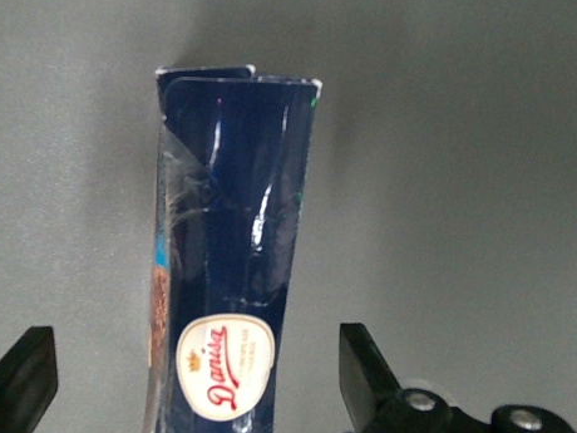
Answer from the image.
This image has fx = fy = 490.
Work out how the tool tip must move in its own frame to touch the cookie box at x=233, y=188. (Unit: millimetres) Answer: right 13, up 50, back 15
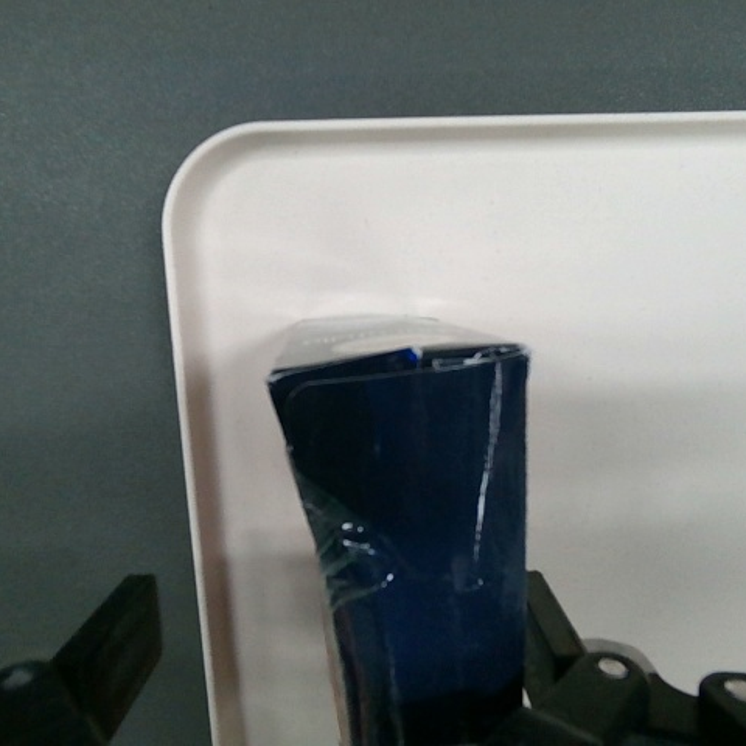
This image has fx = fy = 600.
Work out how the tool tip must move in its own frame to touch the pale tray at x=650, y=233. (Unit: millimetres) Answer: right 103, up 94, forward 48
